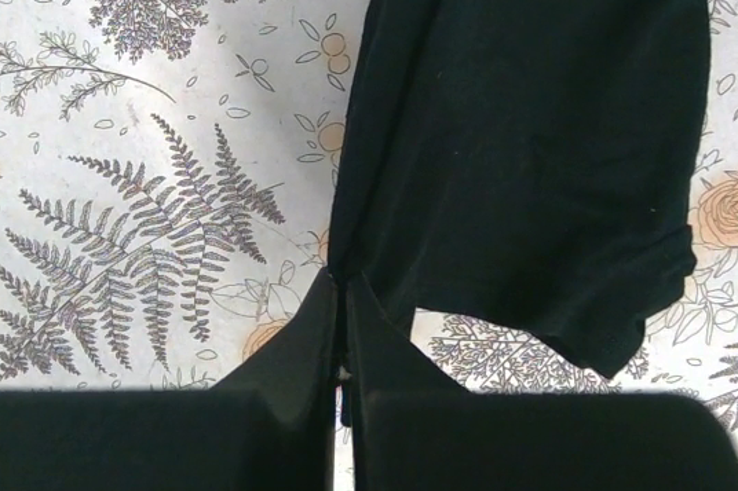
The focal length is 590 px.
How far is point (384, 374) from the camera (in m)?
0.084
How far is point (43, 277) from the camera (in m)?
0.264
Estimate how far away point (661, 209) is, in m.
0.221
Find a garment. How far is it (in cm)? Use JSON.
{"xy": [532, 83], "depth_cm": 22.1}
